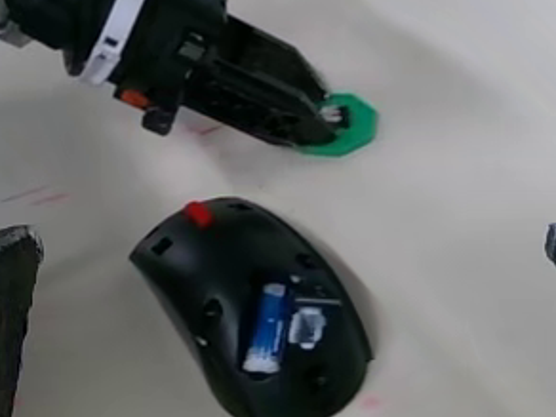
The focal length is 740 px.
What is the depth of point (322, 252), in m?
0.307
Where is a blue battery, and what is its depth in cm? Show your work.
Location: (267, 341)
Edges: (259, 374), (281, 284)
Size in pixels = √((281 - 259)² + (374 - 284)²) = 93 px
True size ≈ 3.4 cm
Distance from the camera = focal length · true size / size in pixels = 740 · 3.4 / 93 = 27.1 cm
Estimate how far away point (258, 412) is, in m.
0.251
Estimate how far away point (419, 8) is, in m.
0.431
